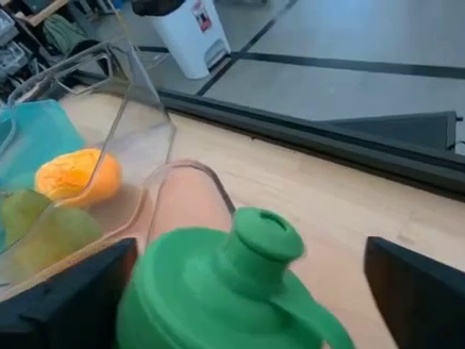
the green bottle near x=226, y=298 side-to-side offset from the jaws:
Left 0.8 cm.
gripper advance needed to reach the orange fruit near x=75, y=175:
21.8 cm.
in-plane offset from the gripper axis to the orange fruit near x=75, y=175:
Left 14.8 cm; down 4.4 cm.
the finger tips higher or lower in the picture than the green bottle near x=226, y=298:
Higher.
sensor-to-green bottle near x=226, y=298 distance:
7.6 cm.
